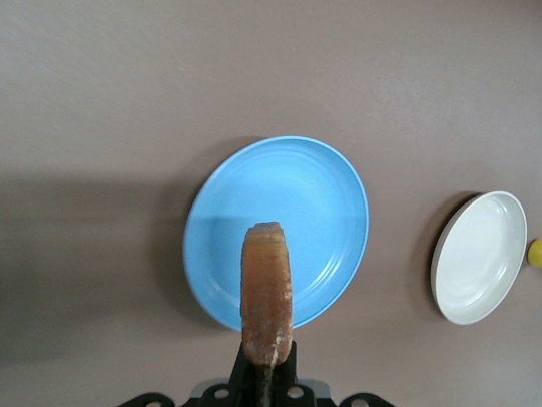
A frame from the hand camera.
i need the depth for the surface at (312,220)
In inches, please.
Somewhere near 16.0 inches.
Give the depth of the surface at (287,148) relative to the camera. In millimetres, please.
Roughly 367 millimetres from the viewpoint.
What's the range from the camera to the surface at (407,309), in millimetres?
Its depth is about 519 millimetres.
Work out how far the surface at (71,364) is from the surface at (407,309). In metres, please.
Just about 0.403 metres.
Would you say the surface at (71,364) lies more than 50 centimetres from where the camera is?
no
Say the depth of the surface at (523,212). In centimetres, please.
It's about 55.1 centimetres away.
